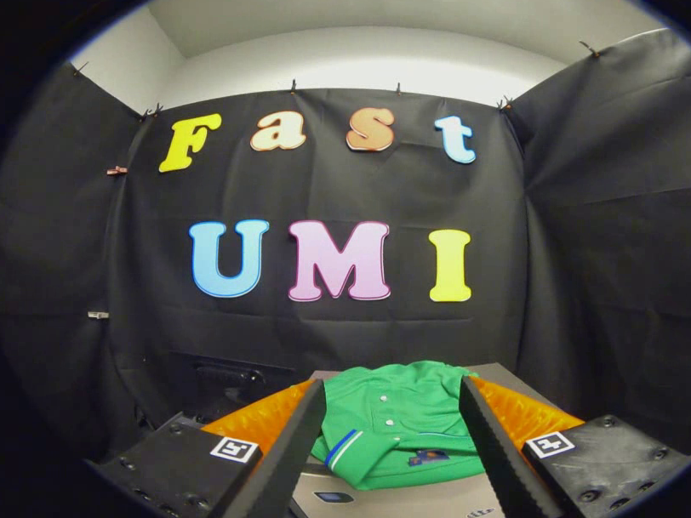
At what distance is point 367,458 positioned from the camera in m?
0.20

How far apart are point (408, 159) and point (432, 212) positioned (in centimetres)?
26.9

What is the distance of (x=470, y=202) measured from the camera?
994 millimetres

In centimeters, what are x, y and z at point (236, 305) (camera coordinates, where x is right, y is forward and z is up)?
(-39.5, 93.1, -18.5)

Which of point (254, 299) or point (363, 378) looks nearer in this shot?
point (363, 378)

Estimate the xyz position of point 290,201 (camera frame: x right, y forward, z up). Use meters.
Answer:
(-0.208, 1.000, 0.243)

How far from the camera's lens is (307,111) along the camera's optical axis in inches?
41.85

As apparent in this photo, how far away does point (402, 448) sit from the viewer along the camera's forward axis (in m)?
0.22

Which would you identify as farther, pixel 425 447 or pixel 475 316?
pixel 475 316

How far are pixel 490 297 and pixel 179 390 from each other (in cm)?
107.5

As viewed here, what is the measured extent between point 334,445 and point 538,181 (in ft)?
3.60

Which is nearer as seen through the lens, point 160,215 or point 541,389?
point 541,389

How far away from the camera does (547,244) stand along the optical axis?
31.62 inches

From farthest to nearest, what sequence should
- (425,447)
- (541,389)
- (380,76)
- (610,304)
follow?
(380,76), (541,389), (610,304), (425,447)

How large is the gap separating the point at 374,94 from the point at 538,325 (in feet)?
4.32

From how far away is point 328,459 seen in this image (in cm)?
20.3

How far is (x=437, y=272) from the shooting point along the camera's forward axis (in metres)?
0.97

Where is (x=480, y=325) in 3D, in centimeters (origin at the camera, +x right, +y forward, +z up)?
(49.5, 92.5, -28.7)

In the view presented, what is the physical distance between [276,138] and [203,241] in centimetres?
55.7

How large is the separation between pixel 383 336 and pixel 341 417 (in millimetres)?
669

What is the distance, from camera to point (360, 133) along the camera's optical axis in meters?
1.04

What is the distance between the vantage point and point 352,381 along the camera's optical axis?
386 mm

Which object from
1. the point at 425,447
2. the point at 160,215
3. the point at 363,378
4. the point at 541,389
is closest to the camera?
the point at 425,447
